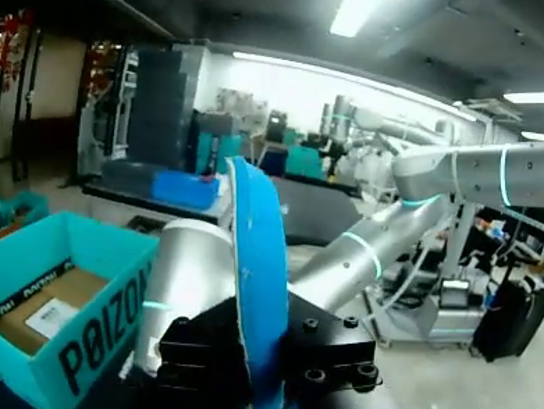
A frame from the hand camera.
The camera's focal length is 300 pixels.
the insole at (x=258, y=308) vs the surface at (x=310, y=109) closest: the insole at (x=258, y=308)
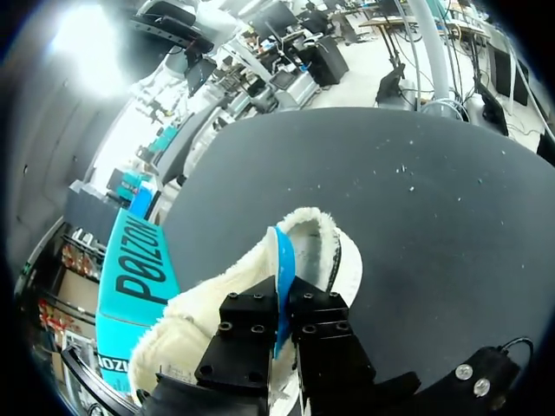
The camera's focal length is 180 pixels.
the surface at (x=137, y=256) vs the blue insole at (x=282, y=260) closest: the blue insole at (x=282, y=260)
